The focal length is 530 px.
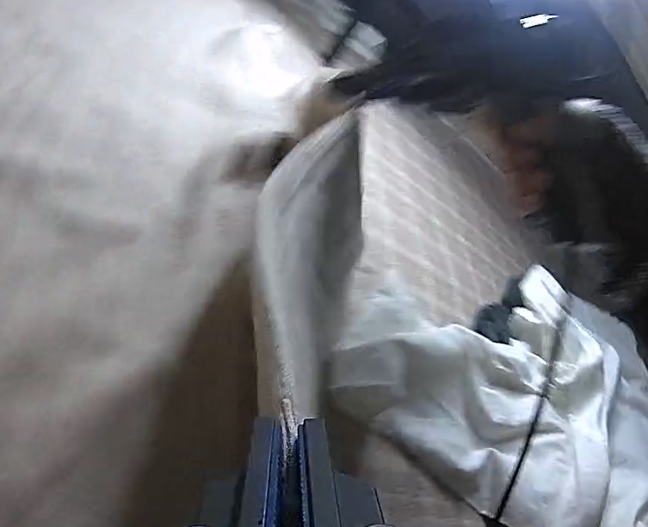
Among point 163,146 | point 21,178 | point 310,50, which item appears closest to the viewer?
point 21,178

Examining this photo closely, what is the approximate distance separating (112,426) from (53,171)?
0.134 meters

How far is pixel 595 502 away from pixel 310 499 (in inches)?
14.80

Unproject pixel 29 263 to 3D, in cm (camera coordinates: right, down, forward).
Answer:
(-13.3, -0.1, 21.4)

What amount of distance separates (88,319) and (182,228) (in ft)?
0.291

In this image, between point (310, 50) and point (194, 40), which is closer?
point (194, 40)

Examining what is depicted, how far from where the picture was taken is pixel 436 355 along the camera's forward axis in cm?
36.8

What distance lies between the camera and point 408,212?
51.5cm

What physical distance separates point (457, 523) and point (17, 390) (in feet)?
0.928

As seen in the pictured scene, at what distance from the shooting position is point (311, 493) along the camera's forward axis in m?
0.091

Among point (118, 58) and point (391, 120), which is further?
point (391, 120)

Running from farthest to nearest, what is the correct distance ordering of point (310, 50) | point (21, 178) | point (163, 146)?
1. point (310, 50)
2. point (163, 146)
3. point (21, 178)

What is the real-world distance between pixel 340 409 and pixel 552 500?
0.193 metres

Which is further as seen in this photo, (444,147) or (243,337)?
(444,147)

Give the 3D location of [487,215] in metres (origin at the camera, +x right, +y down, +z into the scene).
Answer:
(0.220, -0.065, 0.690)

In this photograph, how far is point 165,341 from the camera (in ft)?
0.823

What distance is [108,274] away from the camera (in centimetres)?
24.4

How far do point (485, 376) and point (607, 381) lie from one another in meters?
0.186

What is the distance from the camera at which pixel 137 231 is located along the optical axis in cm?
27.0

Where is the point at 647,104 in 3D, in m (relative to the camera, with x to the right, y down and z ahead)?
(0.593, -0.295, 0.808)

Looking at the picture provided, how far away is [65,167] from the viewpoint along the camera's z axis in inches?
9.99

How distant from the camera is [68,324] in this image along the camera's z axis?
8.45 inches

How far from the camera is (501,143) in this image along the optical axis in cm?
26.6
